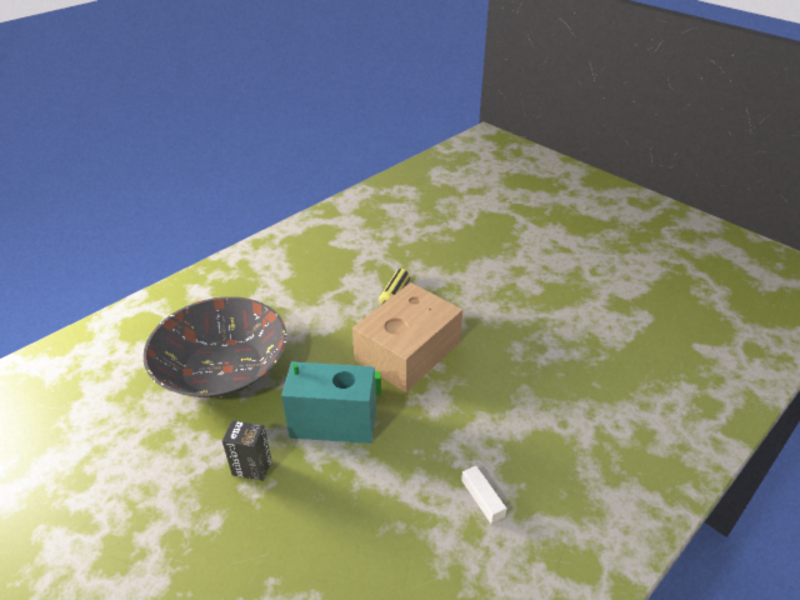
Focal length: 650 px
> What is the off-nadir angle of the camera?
49 deg
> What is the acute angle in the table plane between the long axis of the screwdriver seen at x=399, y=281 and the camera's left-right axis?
68 deg
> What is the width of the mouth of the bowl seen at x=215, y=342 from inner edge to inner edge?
17 cm
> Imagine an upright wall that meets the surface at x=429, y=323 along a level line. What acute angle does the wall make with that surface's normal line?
0 deg
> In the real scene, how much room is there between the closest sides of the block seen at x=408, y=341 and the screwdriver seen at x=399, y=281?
2 cm
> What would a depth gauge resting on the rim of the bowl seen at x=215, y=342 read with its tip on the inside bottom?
5 cm
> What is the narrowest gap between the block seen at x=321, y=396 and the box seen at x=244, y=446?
4 cm
